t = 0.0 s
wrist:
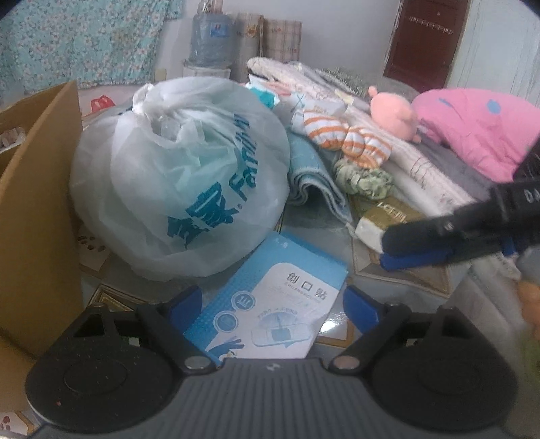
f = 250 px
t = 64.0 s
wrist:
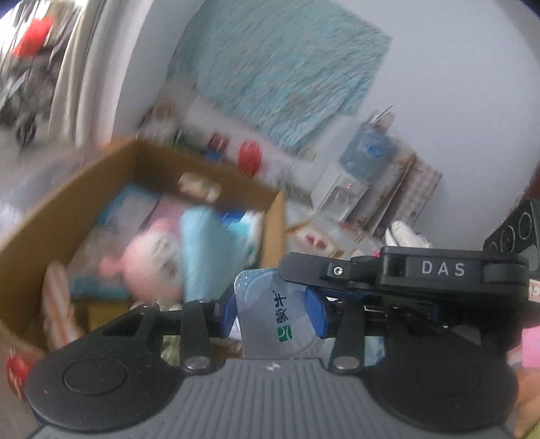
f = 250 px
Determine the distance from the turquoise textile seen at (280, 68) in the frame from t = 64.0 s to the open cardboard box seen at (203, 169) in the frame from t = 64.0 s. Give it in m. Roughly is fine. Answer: 1.46
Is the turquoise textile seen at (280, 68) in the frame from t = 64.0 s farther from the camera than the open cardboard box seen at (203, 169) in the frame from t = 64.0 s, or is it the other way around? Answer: turquoise textile
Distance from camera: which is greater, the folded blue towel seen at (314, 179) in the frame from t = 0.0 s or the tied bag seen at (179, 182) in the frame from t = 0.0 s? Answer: folded blue towel
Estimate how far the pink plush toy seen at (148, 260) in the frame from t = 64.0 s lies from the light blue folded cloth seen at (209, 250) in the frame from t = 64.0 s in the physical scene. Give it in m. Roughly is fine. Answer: 0.08
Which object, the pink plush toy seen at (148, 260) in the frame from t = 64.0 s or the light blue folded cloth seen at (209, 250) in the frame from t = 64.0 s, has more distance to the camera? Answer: light blue folded cloth
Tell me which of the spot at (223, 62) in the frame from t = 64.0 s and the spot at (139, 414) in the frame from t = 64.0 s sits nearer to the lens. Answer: spot at (139, 414) in the frame from t = 64.0 s
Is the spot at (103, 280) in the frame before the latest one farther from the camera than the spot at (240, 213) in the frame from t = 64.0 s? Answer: no
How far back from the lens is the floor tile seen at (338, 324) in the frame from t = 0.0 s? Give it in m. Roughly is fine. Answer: 0.18
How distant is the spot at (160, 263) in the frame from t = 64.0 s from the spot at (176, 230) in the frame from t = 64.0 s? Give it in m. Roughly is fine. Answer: 0.07
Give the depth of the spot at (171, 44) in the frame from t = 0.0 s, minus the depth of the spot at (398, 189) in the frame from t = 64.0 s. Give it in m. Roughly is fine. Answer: -0.54
